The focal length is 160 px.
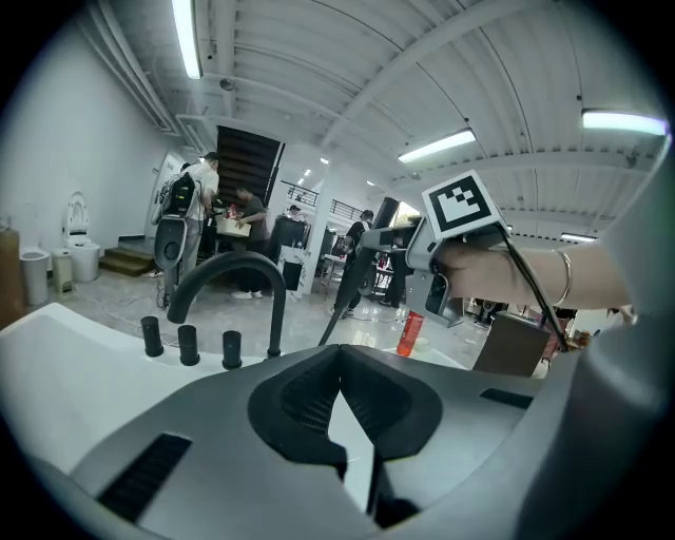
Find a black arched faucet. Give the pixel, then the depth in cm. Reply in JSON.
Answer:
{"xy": [233, 259], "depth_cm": 22.4}

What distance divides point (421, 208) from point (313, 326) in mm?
4384

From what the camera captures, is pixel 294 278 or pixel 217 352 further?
pixel 294 278

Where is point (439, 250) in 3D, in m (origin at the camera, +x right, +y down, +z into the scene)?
(0.119, -0.019, 0.167)

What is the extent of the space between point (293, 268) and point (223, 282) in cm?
127.7

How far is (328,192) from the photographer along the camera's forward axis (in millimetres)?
2973

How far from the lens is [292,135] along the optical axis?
94.29 inches

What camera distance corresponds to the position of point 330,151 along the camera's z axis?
9.212 feet

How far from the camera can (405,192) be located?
3.881 m

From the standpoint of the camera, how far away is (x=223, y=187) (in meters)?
3.199

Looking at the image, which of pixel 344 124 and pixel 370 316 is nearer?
pixel 344 124

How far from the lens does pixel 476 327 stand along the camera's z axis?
10.887ft

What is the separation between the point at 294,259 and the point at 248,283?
2.605ft

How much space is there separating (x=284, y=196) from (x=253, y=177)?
904mm

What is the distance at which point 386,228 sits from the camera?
8.51 inches

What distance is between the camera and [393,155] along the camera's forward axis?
2701mm

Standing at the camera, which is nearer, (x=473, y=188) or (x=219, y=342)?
(x=473, y=188)

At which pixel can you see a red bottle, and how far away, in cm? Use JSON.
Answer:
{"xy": [409, 332], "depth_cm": 57.0}

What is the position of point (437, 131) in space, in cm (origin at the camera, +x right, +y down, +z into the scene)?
(150.6, -205.1, 174.0)
